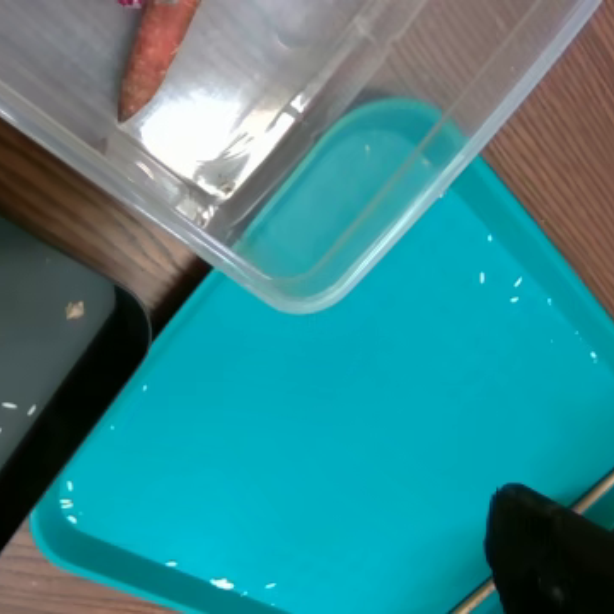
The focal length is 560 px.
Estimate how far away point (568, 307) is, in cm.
34.6
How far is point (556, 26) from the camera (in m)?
0.153
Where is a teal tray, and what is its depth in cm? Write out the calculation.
Location: (309, 442)
Opposite edges: (75, 571), (598, 304)
Span in the image = sqrt((598 - 75)^2 + (571 - 304)^2) = 587 px
True span ≈ 34.8 cm
Distance from the camera = focal length * true span / span in the image = 560 * 34.8 / 587 = 33.2 cm
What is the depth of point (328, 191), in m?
0.269
